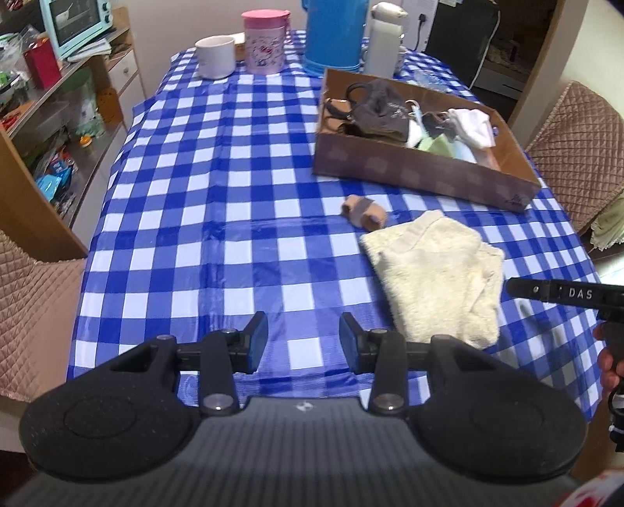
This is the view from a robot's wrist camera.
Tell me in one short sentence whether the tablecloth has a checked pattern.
Yes, the tablecloth has a blue and white checked pattern.
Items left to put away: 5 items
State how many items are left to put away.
There are 5 items left to put away.
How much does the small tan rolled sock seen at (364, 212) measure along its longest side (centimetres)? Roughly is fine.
5 centimeters
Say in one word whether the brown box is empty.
No
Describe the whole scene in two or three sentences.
A table covered with a blue and white checked cloth holds a pale yellow towel, a small tan bundle and an open brown box filled with fabric items. A white mug, a pink-lidded container, a blue container and a white flask stand at the far end. Black gripper jaws reach in from the bottom, and cluttered shelves are on the left.
